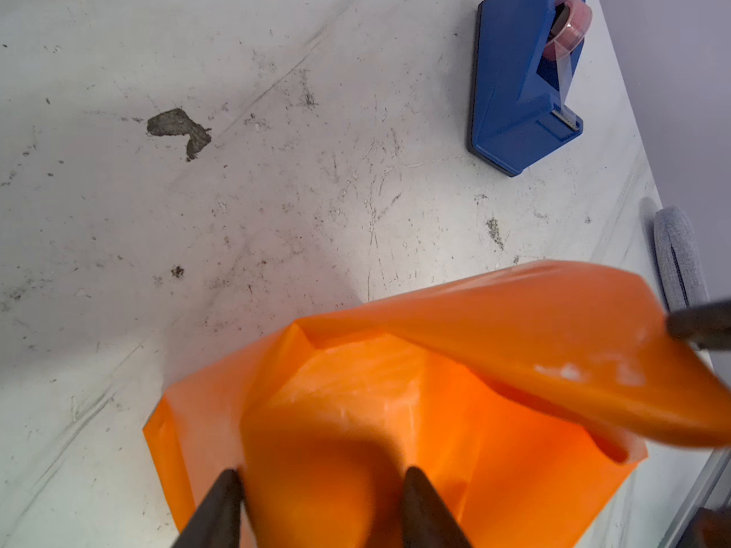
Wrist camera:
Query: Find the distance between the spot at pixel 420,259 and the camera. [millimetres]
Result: 287 millimetres.
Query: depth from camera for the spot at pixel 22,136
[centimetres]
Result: 15.8 centimetres.
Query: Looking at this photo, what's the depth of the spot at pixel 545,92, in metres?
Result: 0.293 metres.
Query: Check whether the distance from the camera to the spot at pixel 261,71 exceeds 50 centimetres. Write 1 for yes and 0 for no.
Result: 0
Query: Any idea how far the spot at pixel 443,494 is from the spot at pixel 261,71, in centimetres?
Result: 23.3 centimetres.
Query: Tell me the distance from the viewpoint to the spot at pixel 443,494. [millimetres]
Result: 98 millimetres.
